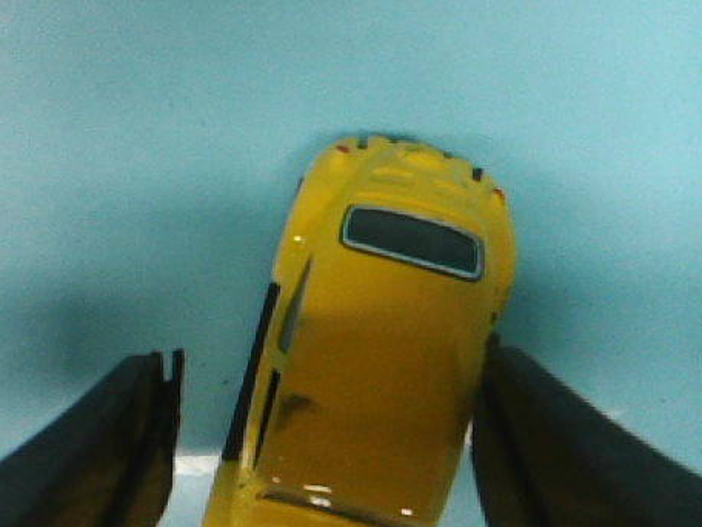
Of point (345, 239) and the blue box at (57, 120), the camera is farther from the blue box at (57, 120).
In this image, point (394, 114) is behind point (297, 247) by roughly 1.0 inches.
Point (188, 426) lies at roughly 6.7 inches from the camera.
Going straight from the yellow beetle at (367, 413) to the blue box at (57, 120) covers 3.7 inches.
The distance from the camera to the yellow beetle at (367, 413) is 5.2 inches.
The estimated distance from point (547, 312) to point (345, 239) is 2.4 inches.
